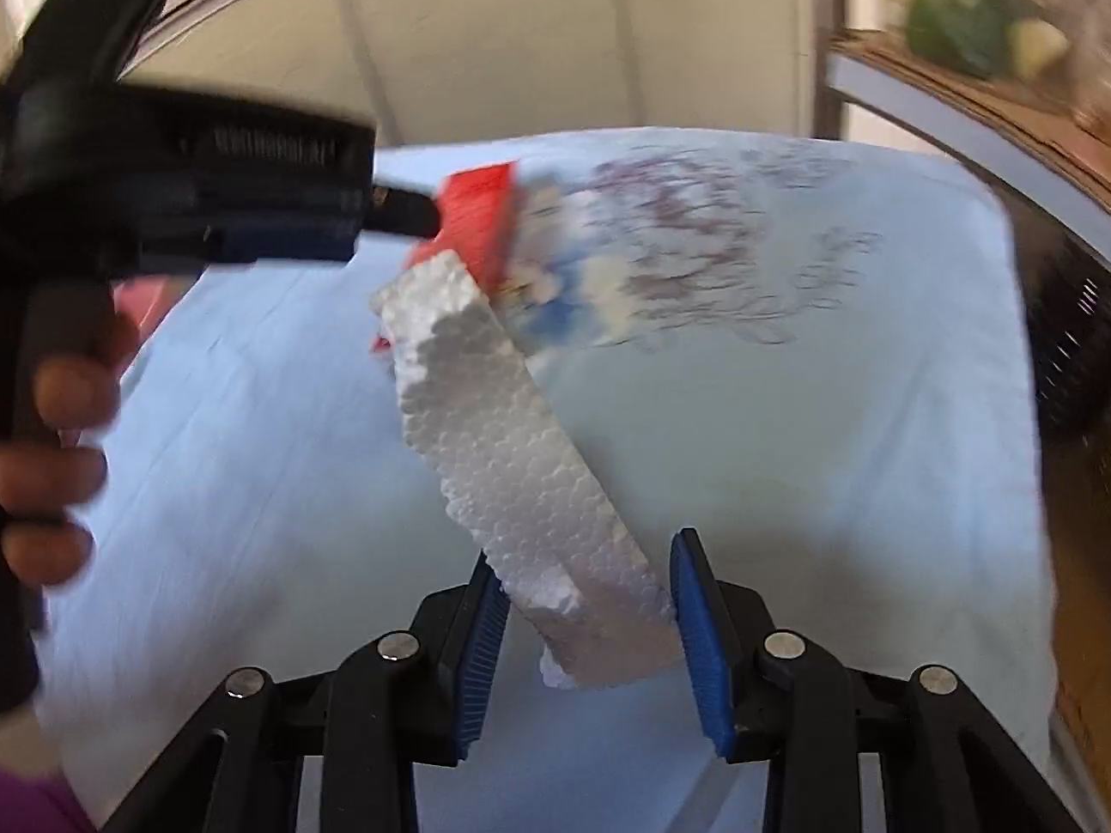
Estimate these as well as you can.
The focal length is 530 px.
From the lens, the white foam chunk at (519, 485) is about 11.2 centimeters away.
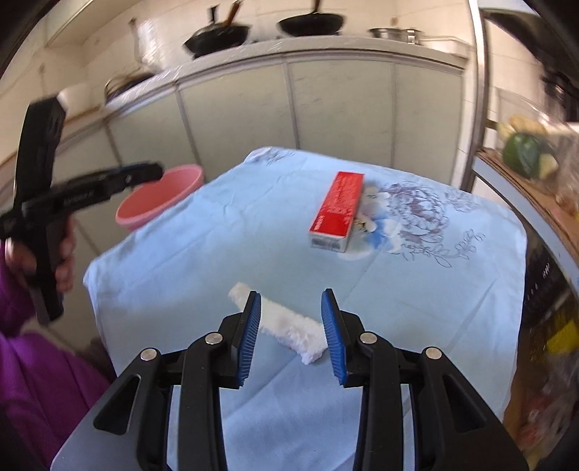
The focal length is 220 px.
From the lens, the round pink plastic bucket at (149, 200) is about 49.2 centimeters away.
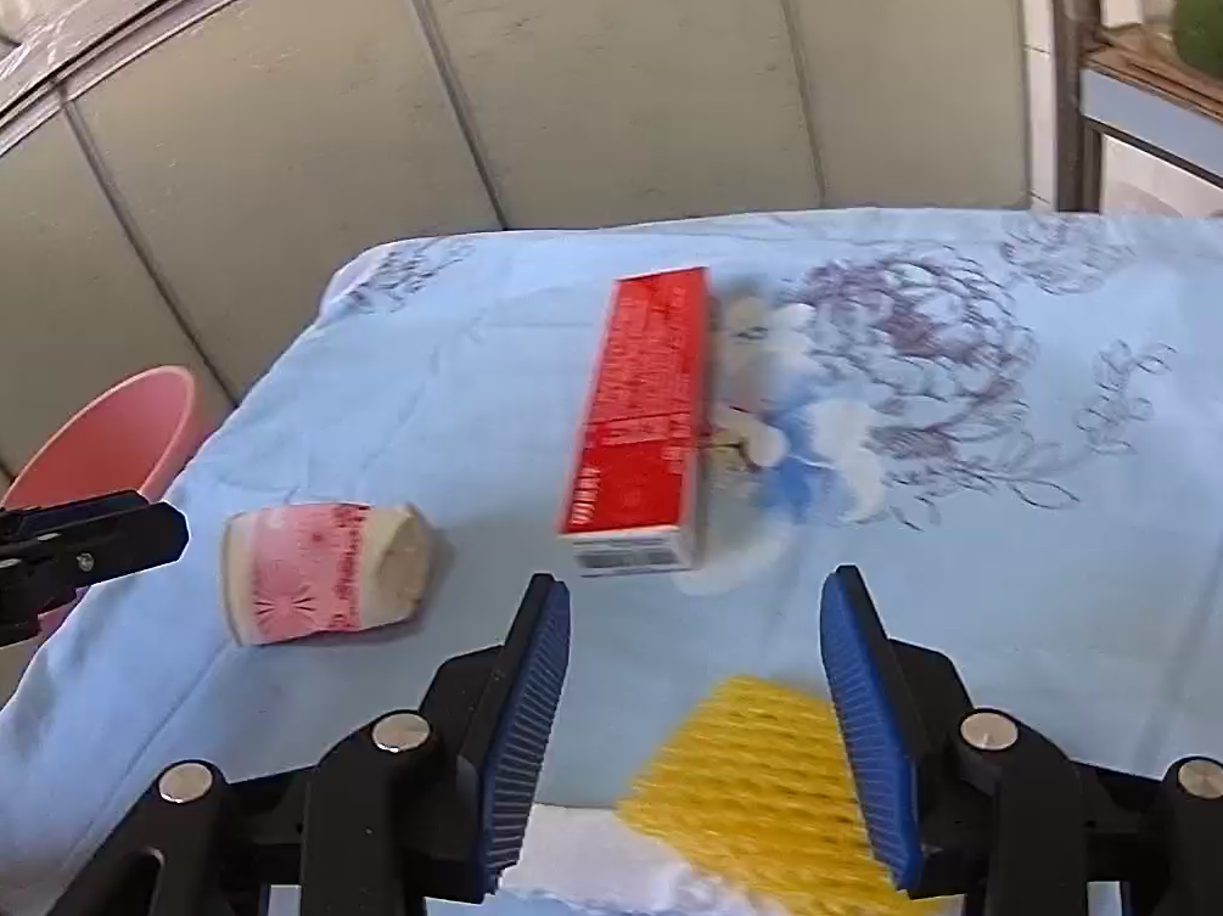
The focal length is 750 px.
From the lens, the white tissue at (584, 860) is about 15.5 centimeters away.
